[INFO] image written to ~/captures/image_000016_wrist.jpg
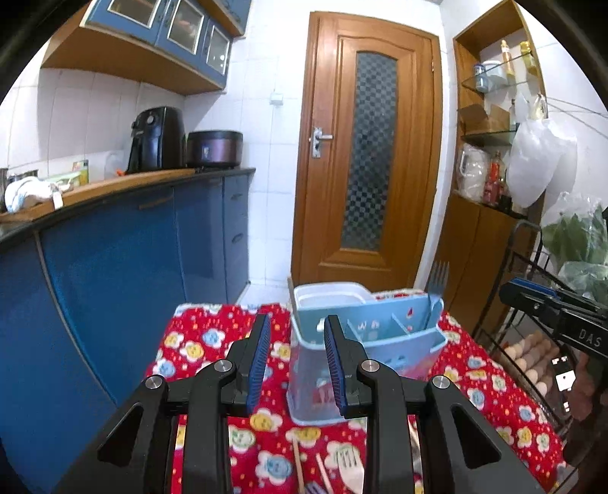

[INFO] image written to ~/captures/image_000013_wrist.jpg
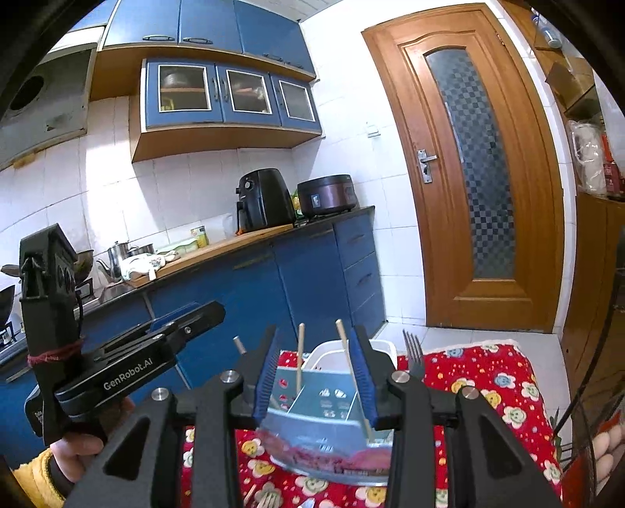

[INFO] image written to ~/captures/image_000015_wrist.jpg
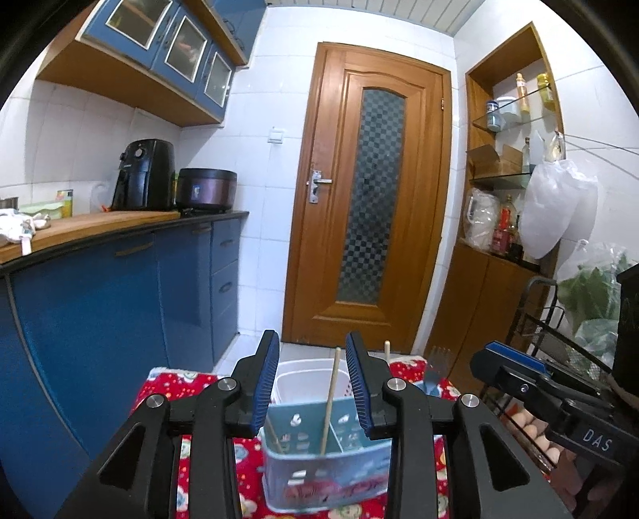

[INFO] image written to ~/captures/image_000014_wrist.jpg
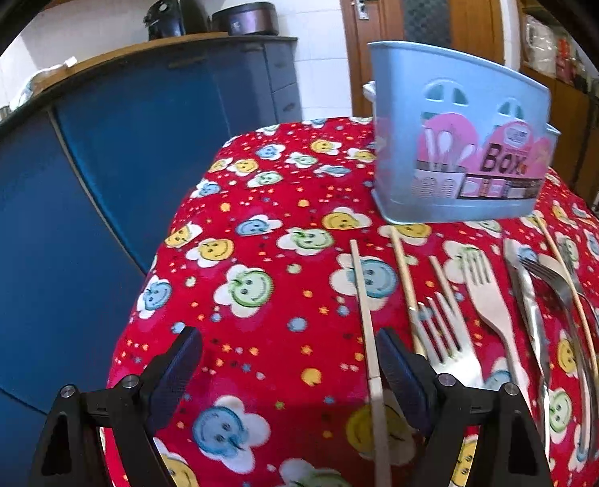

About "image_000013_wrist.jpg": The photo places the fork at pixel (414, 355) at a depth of 7 in.
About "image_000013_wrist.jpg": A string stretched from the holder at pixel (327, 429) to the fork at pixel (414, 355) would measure 4 in.
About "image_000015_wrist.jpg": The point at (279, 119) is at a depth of 47 in.
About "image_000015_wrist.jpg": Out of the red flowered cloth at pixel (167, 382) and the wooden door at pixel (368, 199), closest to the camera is the red flowered cloth.
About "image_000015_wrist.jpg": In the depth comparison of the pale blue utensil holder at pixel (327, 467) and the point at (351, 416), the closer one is the pale blue utensil holder at pixel (327, 467).
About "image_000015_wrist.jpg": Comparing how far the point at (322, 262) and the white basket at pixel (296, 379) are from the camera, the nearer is the white basket at pixel (296, 379).
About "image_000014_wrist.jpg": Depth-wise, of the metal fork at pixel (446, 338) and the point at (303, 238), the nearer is the metal fork at pixel (446, 338).
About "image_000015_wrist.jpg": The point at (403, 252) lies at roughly 53 in from the camera.
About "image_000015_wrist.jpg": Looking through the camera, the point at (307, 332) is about 59 in away.
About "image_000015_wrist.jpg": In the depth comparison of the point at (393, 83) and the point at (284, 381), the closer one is the point at (284, 381).
